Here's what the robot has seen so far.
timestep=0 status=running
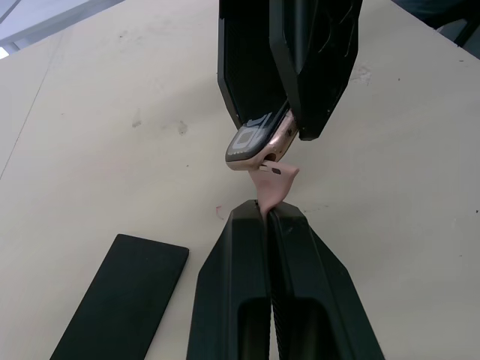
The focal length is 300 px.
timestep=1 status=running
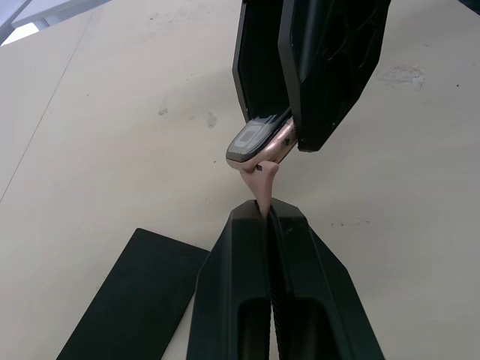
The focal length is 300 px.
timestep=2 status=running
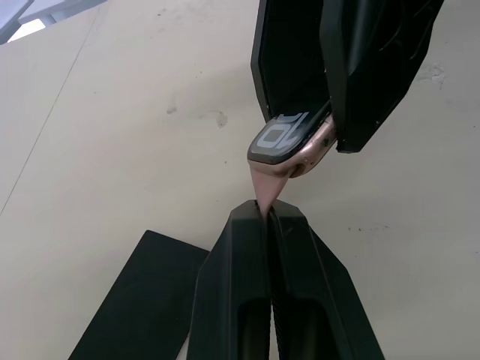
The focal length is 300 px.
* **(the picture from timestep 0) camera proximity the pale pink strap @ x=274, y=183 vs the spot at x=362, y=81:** the pale pink strap @ x=274, y=183
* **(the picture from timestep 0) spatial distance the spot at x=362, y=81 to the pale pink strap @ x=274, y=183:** 17.3 centimetres
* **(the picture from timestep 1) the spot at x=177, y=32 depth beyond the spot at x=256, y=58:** 25.8 centimetres
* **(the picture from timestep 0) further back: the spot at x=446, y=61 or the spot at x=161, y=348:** the spot at x=446, y=61
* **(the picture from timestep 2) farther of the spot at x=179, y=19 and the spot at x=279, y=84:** the spot at x=179, y=19
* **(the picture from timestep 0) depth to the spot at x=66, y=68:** 42.9 centimetres
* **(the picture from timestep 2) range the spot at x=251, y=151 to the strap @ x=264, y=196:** 1.4 centimetres
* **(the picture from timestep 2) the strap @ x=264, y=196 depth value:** 8.5 centimetres
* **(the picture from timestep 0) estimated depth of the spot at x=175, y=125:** 25.9 centimetres
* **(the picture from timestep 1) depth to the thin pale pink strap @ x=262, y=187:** 8.7 centimetres
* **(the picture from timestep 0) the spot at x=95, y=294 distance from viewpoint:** 17.6 centimetres
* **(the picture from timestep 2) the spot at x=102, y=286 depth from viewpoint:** 17.6 centimetres
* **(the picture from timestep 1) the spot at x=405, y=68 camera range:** 21.2 centimetres
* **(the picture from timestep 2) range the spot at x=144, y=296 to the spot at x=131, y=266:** 2.2 centimetres
